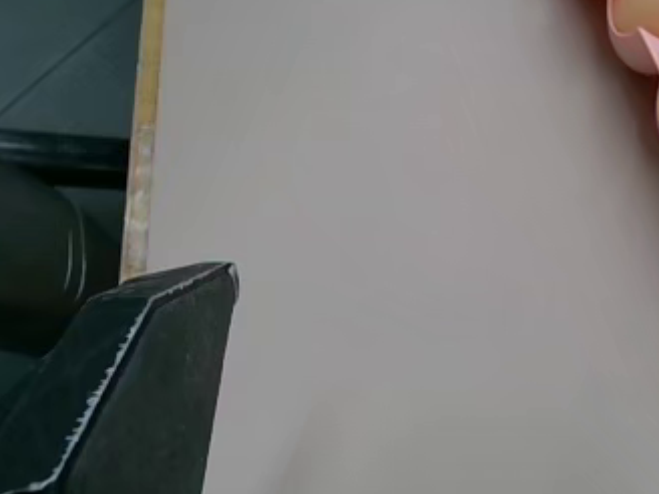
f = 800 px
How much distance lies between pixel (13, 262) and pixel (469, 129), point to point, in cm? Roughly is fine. ~25 centimetres.
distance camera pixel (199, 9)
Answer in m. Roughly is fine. ~0.29 metres.
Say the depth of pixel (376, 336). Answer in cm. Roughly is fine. ~24 centimetres.
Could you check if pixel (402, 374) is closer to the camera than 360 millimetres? Yes.
